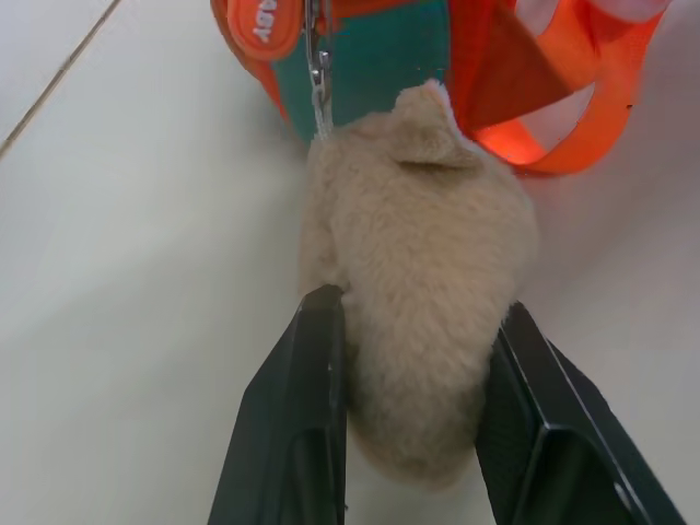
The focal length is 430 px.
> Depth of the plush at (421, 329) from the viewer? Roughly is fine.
7 centimetres
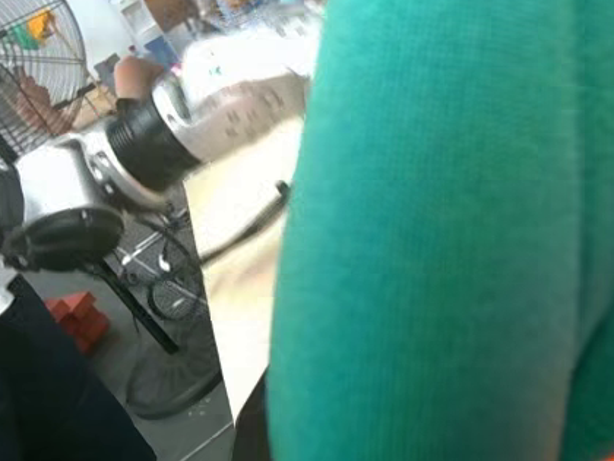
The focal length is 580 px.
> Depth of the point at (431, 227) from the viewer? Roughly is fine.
5 centimetres
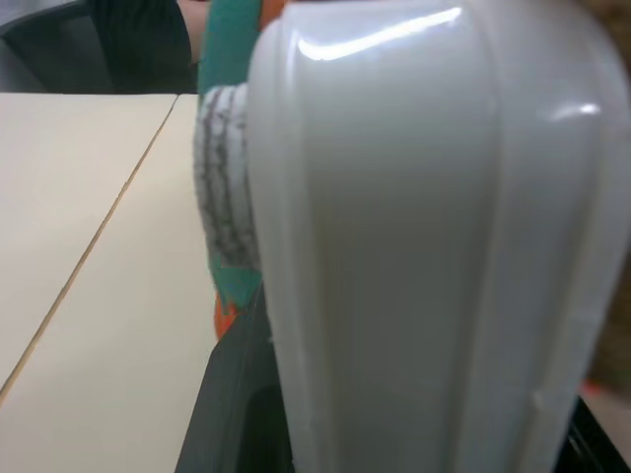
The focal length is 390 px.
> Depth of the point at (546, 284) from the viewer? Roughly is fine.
6 centimetres
